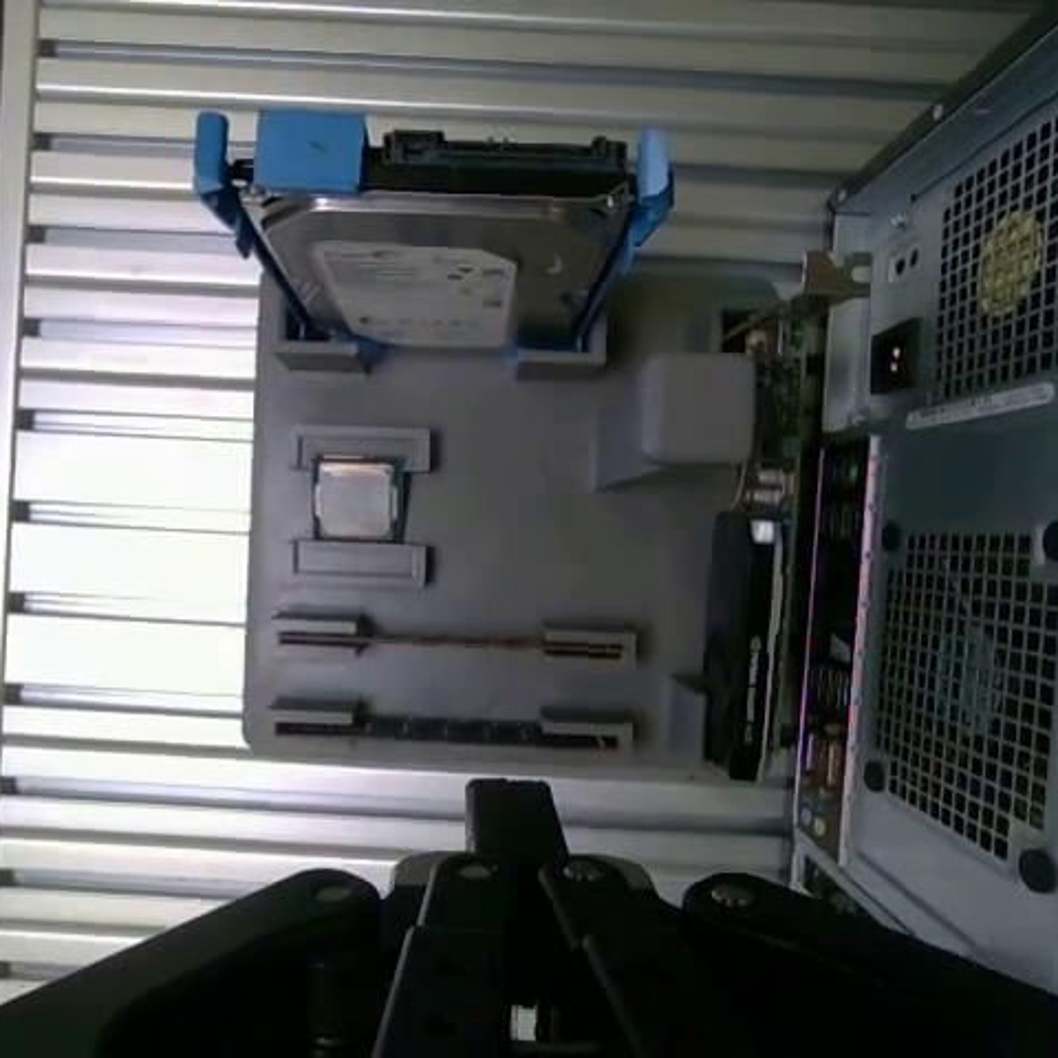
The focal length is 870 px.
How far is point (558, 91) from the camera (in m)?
0.368
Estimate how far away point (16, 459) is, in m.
0.371
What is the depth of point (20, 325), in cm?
37.1
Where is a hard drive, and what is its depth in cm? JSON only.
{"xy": [426, 241], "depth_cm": 23.6}
